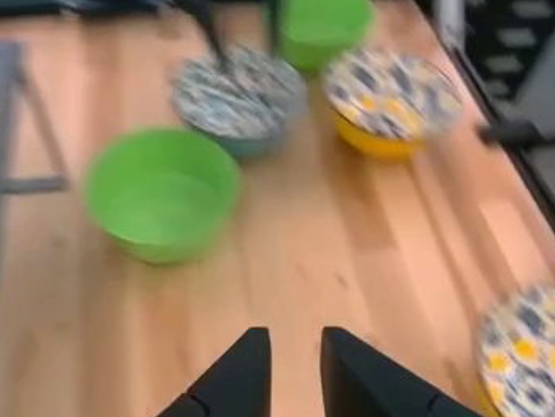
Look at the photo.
Only counting the approach direction, the mini bowl at (164, 174) is forward of the fingertip plane by 35.6 cm.
To line up with the mini bowl at (164, 174), the gripper must shift left.
